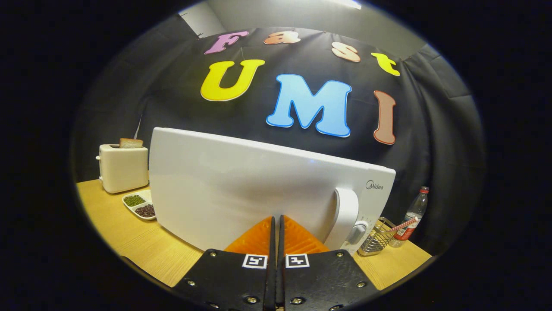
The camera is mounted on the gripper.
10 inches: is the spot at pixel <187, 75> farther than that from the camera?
yes
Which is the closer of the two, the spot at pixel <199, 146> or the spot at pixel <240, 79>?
the spot at pixel <199, 146>
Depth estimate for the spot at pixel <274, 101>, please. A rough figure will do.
about 21 inches
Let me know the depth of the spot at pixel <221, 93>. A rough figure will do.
about 21 inches
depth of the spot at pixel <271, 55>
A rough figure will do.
about 21 inches
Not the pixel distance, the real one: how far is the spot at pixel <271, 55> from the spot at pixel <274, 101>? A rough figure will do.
about 14 inches
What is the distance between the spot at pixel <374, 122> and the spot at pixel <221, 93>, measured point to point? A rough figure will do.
about 27 inches
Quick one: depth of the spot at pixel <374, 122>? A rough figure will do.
about 19 inches
